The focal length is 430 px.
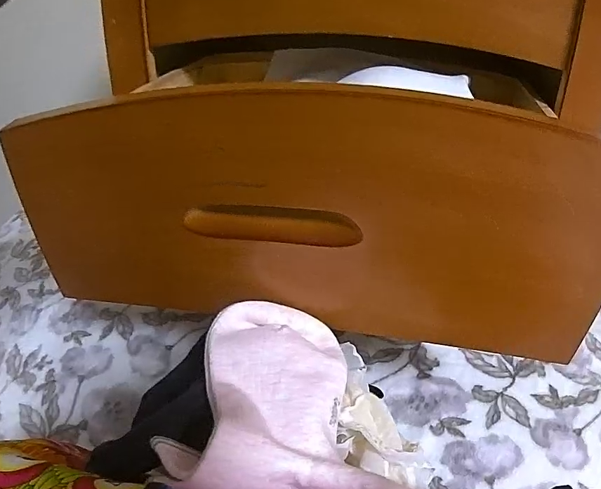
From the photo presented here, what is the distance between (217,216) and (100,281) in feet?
0.38

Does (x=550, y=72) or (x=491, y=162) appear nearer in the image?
(x=491, y=162)

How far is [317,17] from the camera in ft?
1.11

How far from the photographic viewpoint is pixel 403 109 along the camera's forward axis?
0.18m

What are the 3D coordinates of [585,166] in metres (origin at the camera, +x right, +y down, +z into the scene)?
(0.125, -0.044, 0.164)

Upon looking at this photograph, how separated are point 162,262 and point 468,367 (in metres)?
0.29

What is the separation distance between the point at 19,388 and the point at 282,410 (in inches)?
14.36

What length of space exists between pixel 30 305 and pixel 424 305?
0.50m

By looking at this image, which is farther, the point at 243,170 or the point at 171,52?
the point at 171,52

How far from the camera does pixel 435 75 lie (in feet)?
1.15

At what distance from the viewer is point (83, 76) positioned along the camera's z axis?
2.836 feet

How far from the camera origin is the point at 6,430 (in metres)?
0.34

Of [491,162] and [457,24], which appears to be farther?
[457,24]

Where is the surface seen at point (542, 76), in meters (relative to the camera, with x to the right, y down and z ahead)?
(0.217, -0.176, 0.346)

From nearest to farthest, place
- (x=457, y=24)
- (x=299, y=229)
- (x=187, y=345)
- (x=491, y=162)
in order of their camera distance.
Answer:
(x=491, y=162)
(x=299, y=229)
(x=457, y=24)
(x=187, y=345)

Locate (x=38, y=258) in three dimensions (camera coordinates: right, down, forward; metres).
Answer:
(-0.404, -0.005, 0.584)

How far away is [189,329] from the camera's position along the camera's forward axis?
434 mm

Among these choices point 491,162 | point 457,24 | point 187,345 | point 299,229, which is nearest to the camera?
point 491,162

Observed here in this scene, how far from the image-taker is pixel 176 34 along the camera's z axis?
374 millimetres

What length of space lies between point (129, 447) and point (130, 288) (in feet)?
0.42

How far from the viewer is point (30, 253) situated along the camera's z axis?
601mm

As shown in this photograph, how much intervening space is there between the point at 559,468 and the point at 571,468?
12 mm

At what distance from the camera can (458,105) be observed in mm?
171
